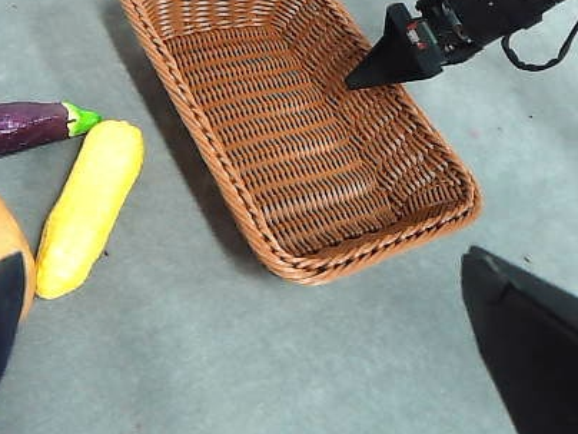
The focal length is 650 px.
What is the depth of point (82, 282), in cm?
41.1
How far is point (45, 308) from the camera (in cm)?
39.3
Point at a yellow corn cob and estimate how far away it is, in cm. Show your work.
Pixel: (106, 168)
Opposite edges: (46, 297), (126, 123)
Span in the image = sqrt((126 - 46)**2 + (297 - 123)**2) = 192 px
Actual span ~ 12.9 cm
Depth = focal length * actual span / span in the image = 650 * 12.9 / 192 = 43.7 cm
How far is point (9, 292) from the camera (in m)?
0.120
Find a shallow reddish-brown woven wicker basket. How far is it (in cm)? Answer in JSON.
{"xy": [338, 178], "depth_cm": 51.9}
